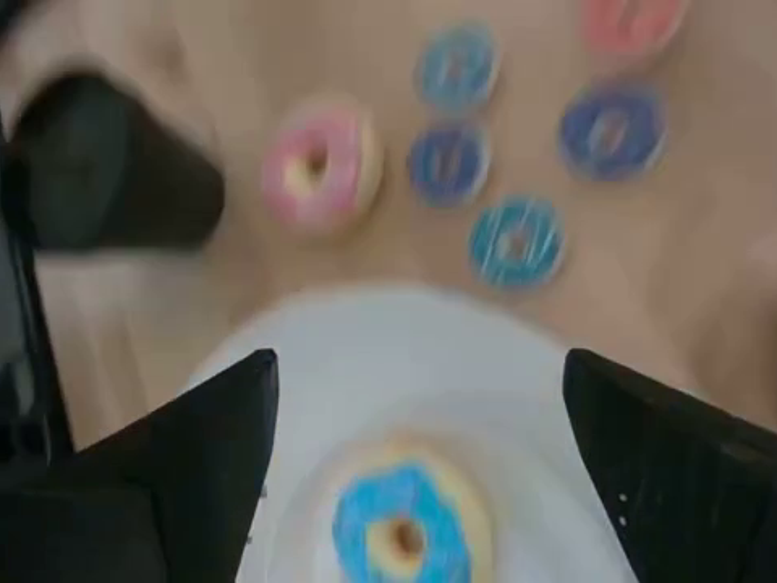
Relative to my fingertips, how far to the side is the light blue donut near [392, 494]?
Should be 0.005m left.
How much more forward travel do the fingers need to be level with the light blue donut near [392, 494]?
0.109m forward.
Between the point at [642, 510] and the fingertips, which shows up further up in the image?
The fingertips are further up in the image.
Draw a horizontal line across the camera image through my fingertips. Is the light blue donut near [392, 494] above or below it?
In the camera image, the light blue donut near [392, 494] is below the fingertips.
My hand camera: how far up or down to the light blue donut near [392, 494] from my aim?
Just 0.128m down.
